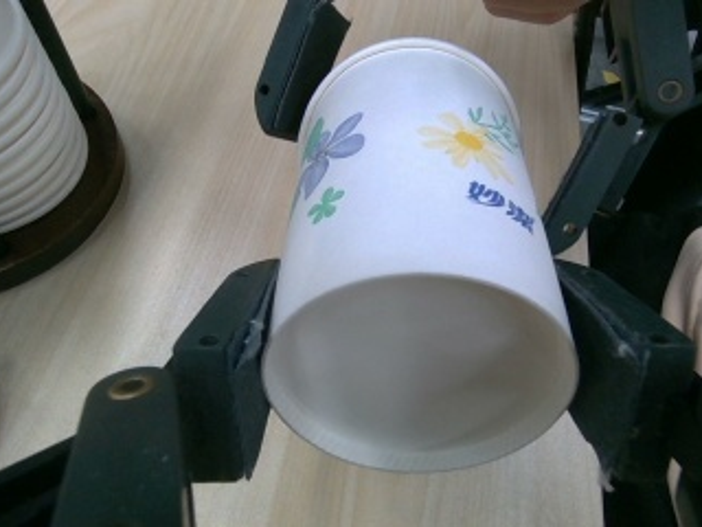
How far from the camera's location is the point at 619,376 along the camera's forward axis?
67mm

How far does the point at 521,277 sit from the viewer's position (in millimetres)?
67

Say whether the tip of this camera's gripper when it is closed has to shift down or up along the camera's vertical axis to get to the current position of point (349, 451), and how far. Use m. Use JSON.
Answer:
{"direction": "down", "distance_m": 0.026}

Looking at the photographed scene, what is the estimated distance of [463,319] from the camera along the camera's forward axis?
68mm

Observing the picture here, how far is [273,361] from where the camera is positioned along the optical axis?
0.075 meters

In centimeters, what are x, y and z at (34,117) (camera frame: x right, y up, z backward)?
(-9.6, 4.4, -14.7)

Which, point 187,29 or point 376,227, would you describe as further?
point 187,29

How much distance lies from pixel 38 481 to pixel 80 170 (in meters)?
0.139

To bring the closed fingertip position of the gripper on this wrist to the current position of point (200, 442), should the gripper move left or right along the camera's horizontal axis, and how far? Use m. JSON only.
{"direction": "left", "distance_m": 0.036}

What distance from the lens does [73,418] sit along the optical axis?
149mm

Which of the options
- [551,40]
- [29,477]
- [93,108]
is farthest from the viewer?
[551,40]

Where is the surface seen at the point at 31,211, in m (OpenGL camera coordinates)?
(-0.107, 0.017, -0.163)

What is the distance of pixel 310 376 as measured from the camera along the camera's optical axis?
7.7 cm

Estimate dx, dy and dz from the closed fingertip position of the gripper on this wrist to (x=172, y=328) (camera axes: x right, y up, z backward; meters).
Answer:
(-0.075, -0.015, -0.054)

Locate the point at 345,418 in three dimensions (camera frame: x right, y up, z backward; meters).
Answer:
(-0.001, -0.027, -0.082)

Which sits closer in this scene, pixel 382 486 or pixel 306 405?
pixel 306 405

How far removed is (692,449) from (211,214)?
0.170 metres

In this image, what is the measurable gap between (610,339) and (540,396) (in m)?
0.015

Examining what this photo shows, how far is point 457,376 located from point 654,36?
0.089 m

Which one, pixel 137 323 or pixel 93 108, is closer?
pixel 137 323

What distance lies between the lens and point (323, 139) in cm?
9.3

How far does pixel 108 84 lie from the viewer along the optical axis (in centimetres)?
21.7

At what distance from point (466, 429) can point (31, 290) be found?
15.6 cm

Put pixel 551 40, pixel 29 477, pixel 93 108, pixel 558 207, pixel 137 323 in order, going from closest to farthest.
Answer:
pixel 29 477, pixel 558 207, pixel 137 323, pixel 93 108, pixel 551 40

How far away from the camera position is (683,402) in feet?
0.210

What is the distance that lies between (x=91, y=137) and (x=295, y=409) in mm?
157

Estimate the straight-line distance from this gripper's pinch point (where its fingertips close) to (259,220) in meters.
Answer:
0.098
